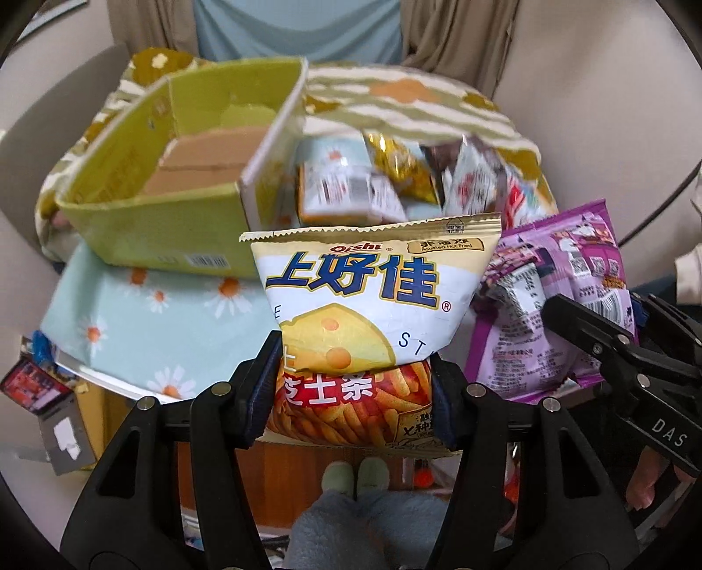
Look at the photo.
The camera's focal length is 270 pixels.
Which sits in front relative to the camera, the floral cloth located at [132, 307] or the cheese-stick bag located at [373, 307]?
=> the cheese-stick bag
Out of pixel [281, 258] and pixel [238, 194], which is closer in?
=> pixel [281, 258]
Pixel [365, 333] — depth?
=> 8.1cm
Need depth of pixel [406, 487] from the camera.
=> 67.4cm
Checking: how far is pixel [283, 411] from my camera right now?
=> 8.3cm
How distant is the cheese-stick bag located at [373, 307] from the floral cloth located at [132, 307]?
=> 30.2cm
